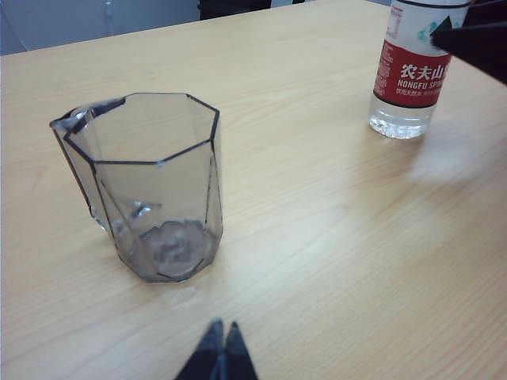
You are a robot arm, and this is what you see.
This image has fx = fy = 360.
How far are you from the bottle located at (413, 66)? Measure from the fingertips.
318 millimeters

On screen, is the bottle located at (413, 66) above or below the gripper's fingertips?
above

